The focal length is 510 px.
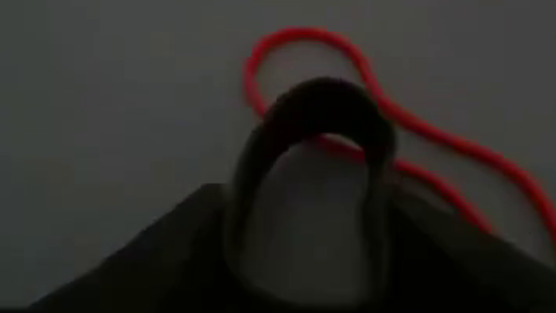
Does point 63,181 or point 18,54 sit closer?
point 63,181

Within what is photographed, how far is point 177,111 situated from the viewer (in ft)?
0.42

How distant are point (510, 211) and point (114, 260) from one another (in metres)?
0.08

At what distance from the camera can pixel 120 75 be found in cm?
13.5

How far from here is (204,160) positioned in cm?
12.0

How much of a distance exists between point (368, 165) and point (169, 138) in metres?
0.05

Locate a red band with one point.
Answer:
(409, 146)

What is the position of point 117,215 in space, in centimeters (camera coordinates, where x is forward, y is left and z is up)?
(11.2, 3.5, -1.3)

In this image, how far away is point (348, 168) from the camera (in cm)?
11.7

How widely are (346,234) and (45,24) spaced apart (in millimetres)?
107

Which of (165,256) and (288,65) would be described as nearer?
(165,256)

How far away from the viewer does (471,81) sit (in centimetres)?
13.4

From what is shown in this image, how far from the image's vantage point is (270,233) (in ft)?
0.35

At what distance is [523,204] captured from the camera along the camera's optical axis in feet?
0.37

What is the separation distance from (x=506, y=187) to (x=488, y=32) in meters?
0.05

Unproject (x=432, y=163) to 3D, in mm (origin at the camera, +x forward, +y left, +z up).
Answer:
(120, -35, -1)

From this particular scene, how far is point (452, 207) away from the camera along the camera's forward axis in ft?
0.37

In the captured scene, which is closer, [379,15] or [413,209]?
[413,209]
